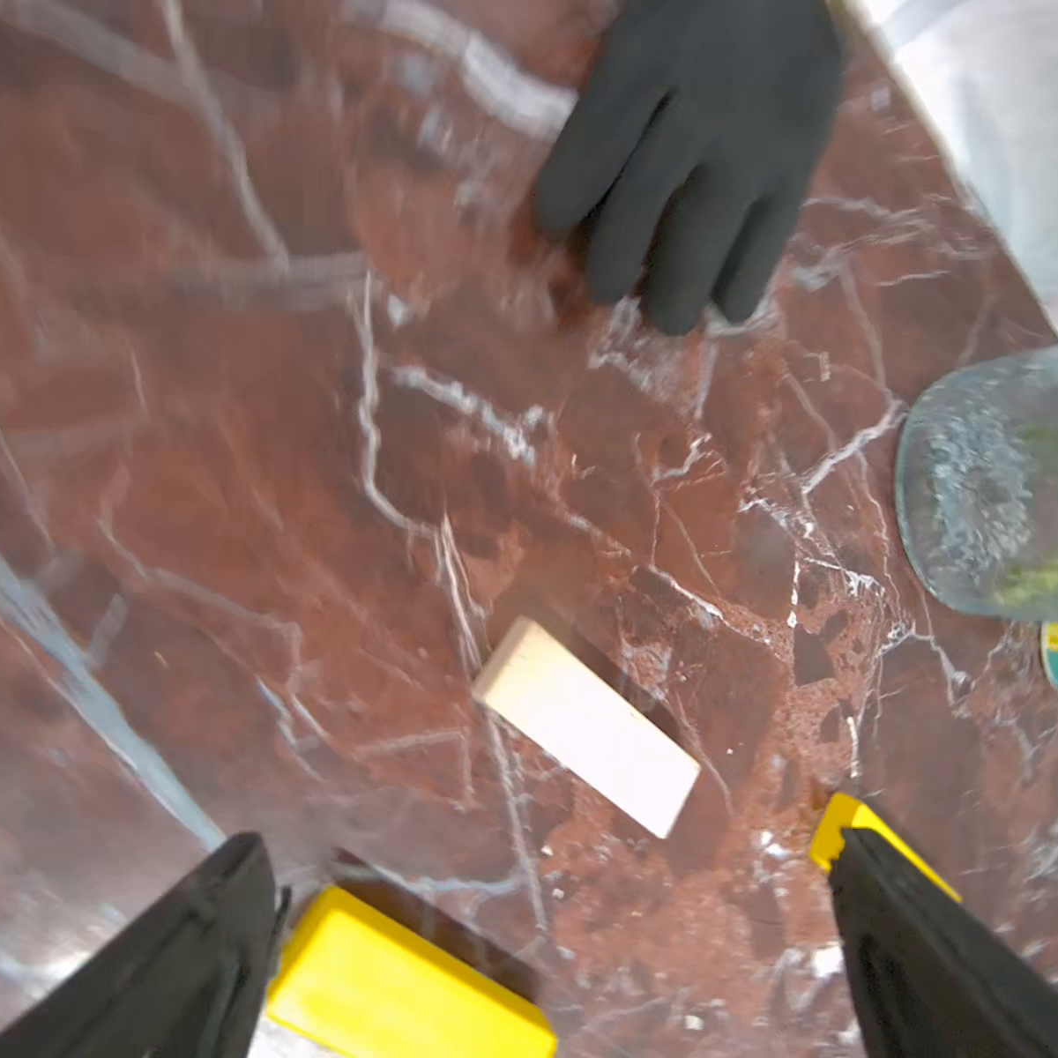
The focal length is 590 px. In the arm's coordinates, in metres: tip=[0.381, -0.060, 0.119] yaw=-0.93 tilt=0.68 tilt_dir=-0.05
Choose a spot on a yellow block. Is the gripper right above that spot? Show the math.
Yellow block: pixel (371, 989)
Spot straight below the gripper: (399, 705)
Error right in the picture ≈ -0.012 m
Error up in the picture ≈ -0.072 m
Picture right, in the arm's axes = (cos(yaw), sin(yaw)) = (cos(-0.93), sin(-0.93)) = (0.598, -0.802)
Picture up, in the arm's axes = (-sin(yaw), cos(yaw)) = (0.802, 0.598)
Move = error right * picture right + error up * picture up = -0.012 * (0.598, -0.802) + (-0.072) * (0.802, 0.598) = (-0.065, -0.033) m
Target = tip + move = (0.381, -0.060) + (-0.065, -0.033) = (0.316, -0.093) m
Length of the move = sqrt((-0.065)^2 + (-0.033)^2) = 0.073 m
Lined up (within 0.02 m)? 0.073 >= 0.02, so no
